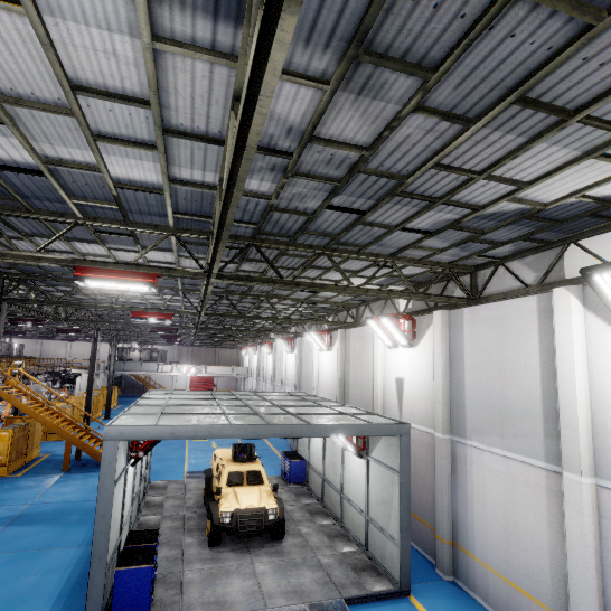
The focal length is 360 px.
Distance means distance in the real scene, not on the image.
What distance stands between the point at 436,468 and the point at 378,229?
25.6 ft

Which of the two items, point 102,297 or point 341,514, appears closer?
point 341,514

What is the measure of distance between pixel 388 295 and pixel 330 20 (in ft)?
23.5

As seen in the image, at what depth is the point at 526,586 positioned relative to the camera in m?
8.34

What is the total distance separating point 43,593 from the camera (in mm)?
8716

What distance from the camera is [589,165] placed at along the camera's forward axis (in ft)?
18.0

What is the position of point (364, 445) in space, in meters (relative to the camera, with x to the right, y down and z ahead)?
(1.97, 4.78, 12.12)

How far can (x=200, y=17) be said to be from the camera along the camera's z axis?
10.7 feet

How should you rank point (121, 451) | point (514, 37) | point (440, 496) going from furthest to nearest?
point (440, 496)
point (121, 451)
point (514, 37)

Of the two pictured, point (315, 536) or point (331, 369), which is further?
point (331, 369)

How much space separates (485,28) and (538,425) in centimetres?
829

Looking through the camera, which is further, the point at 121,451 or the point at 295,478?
the point at 295,478

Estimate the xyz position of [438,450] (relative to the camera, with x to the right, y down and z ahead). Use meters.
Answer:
(4.11, 4.53, 11.23)

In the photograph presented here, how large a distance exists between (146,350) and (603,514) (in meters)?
58.4

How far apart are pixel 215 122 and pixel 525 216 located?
5969 millimetres

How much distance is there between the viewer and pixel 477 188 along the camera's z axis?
6.24m

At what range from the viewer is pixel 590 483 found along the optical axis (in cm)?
719

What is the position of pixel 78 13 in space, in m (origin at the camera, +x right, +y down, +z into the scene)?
(-2.05, -2.62, 3.21)

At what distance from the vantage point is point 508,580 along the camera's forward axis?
28.8 feet

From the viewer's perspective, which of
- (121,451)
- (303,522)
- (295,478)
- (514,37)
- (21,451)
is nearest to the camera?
(514,37)

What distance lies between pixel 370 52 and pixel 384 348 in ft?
41.8

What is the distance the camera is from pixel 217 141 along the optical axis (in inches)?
195

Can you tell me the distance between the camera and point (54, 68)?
373 cm
